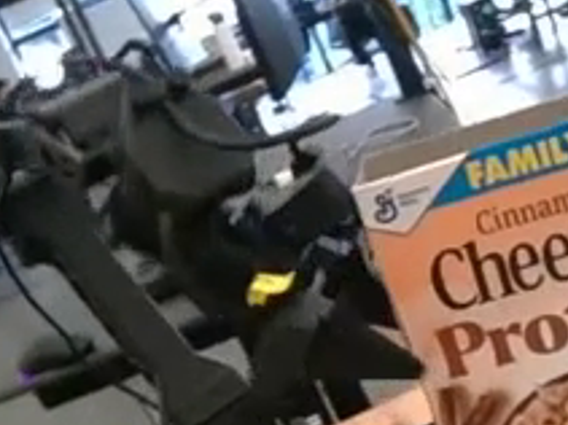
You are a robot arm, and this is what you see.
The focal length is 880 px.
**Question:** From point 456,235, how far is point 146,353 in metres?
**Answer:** 0.285 m

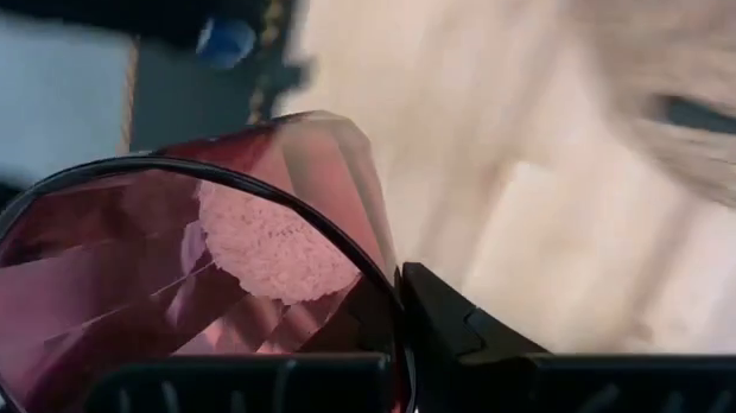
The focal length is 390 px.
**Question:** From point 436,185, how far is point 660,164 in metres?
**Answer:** 0.161 m

